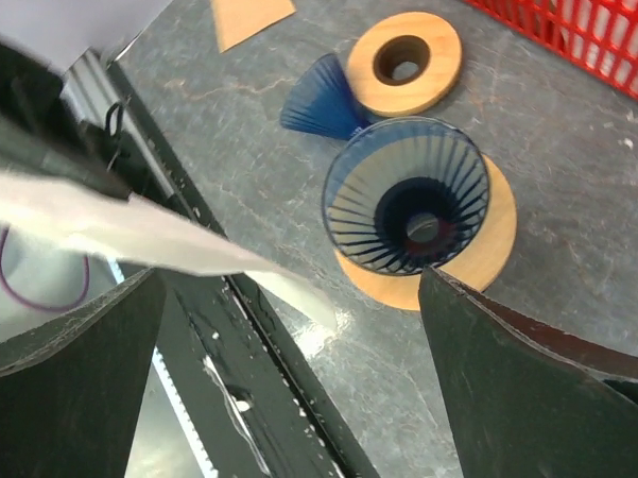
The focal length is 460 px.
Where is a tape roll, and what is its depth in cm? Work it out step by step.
Location: (415, 39)
Endpoints: (352, 90), (459, 37)
Span in the image = sqrt((459 - 352)**2 + (90 - 37)**2) = 119 px
Physical span ~ 11.8 cm
Depth = focal length * physical span / span in the image = 460 * 11.8 / 119 = 45.6 cm
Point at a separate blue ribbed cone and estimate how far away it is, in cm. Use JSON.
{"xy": [406, 186], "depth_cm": 31.1}
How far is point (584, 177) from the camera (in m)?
0.400
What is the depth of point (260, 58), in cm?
59.9
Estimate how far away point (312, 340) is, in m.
0.460
